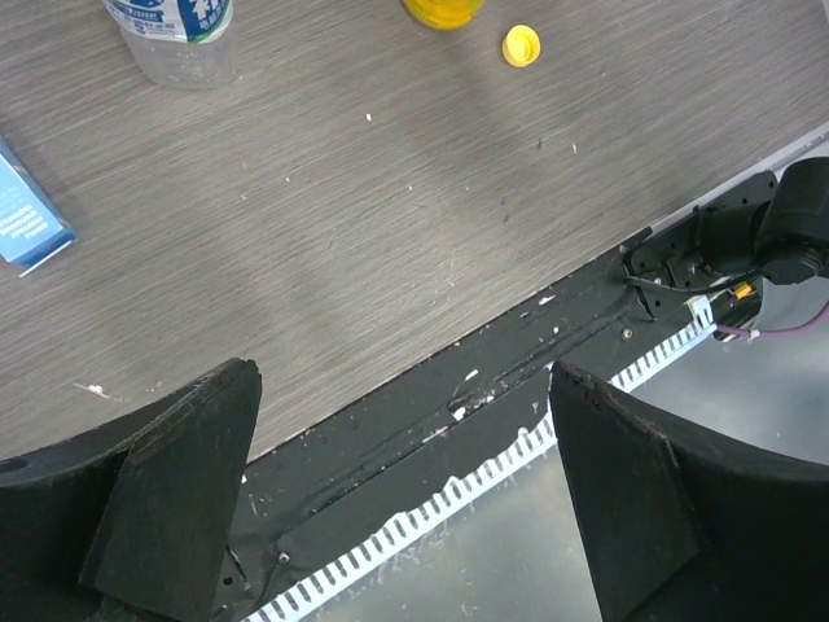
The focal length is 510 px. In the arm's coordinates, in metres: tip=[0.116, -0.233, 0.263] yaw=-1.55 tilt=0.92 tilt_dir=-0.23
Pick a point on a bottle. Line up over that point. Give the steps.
Bottle: at (179, 39)
Where the gripper would land: (306, 338)
Error right in the image ≈ -0.079 m
Error up in the image ≈ 0.171 m
Image right, in the arm's axes = (cos(yaw), sin(yaw)) = (cos(-1.55), sin(-1.55)) = (0.021, -1.000)
Image up, in the arm's axes = (-sin(yaw), cos(yaw)) = (1.000, 0.021)
Move = error right · image right + error up · image up = -0.079 · (0.021, -1.000) + 0.171 · (1.000, 0.021) = (0.169, 0.083) m
Target = tip + move = (0.116, -0.233) + (0.169, 0.083) = (0.285, -0.150) m
Distance to move = √(0.169² + 0.083²) = 0.188 m
Already lined up (within 0.02 m)? 0.188 ≥ 0.02, so no
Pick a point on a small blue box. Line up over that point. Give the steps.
Small blue box: at (35, 232)
Where the gripper would land: (306, 338)
Error right in the image ≈ -0.166 m
Error up in the image ≈ 0.068 m
Image right, in the arm's axes = (cos(yaw), sin(yaw)) = (cos(-1.55), sin(-1.55)) = (0.021, -1.000)
Image up, in the arm's axes = (-sin(yaw), cos(yaw)) = (1.000, 0.021)
Move = error right · image right + error up · image up = -0.166 · (0.021, -1.000) + 0.068 · (1.000, 0.021) = (0.065, 0.167) m
Target = tip + move = (0.116, -0.233) + (0.065, 0.167) = (0.181, -0.066) m
Distance to move = √(0.065² + 0.167²) = 0.179 m
Already lined up (within 0.02 m)? 0.179 ≥ 0.02, so no
